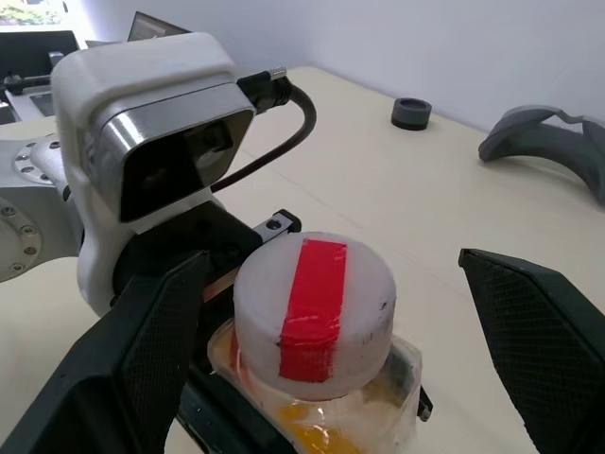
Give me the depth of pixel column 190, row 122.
9.6 cm.
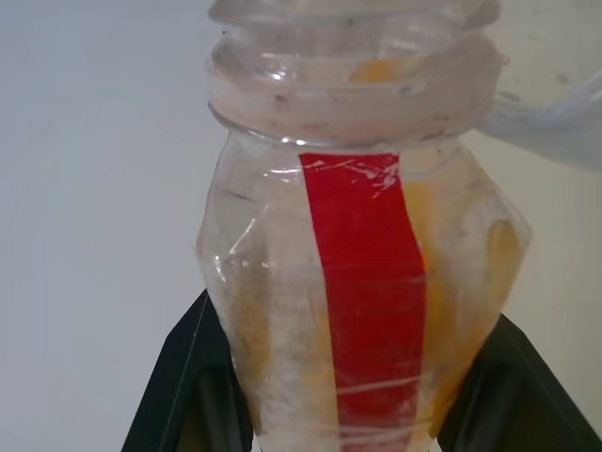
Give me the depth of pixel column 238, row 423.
6.8 cm.
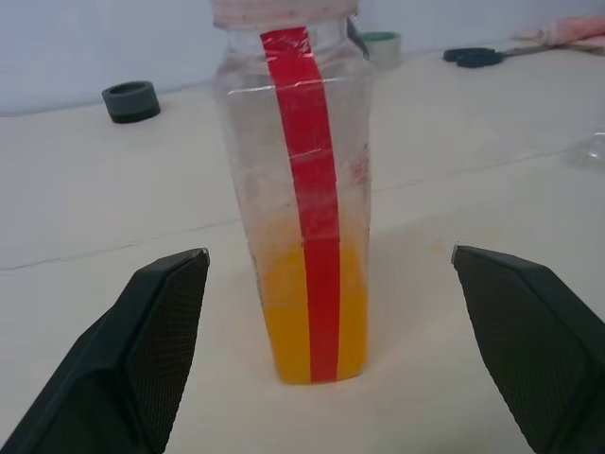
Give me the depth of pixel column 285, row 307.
14.0 cm.
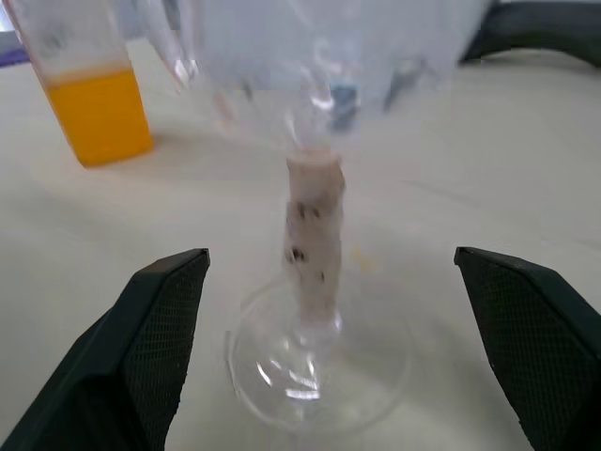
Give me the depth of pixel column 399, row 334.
13.7 cm.
